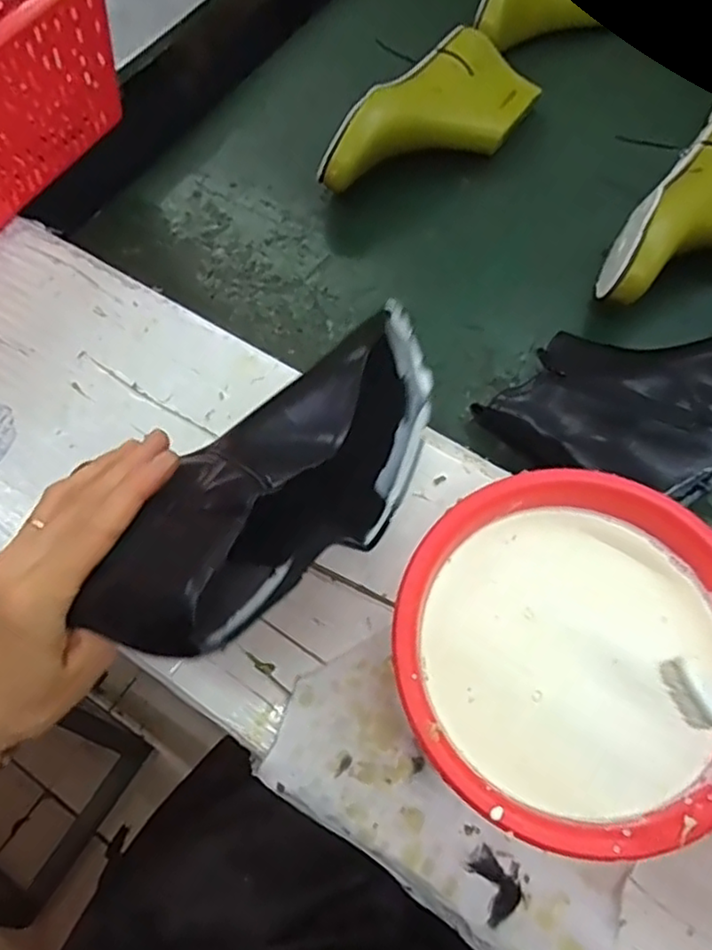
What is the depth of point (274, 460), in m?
0.314
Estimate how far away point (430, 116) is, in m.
0.586
